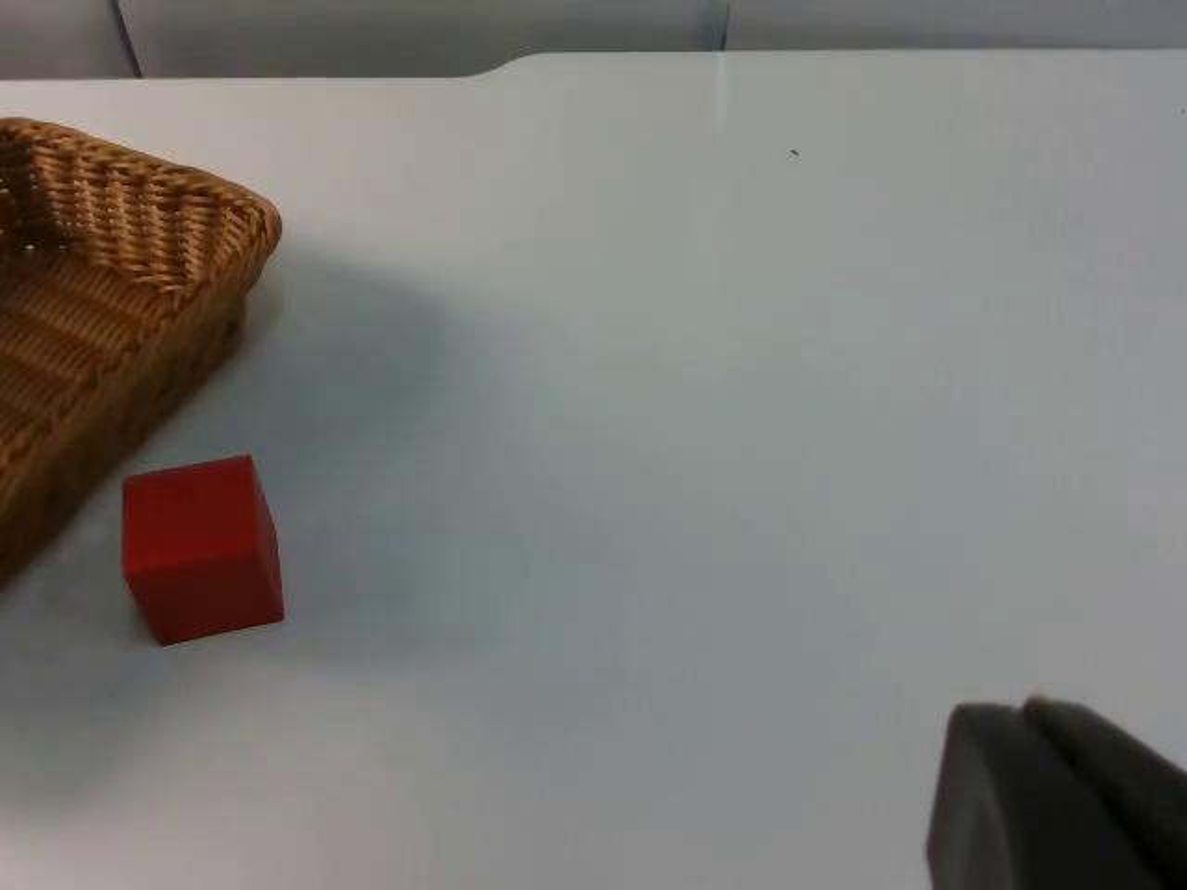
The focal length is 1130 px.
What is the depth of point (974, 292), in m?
0.586
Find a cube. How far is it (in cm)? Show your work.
Location: (201, 546)
Edge pixels: (182, 465), (215, 634)
Size in the image = sqrt((215 - 182)**2 + (634 - 465)**2) = 172 px
Physical size ~ 6.8 cm
Depth = focal length * physical size / size in the image = 1130 * 6.8 / 172 = 44.7 cm
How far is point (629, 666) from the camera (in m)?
0.440
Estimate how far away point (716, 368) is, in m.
0.550
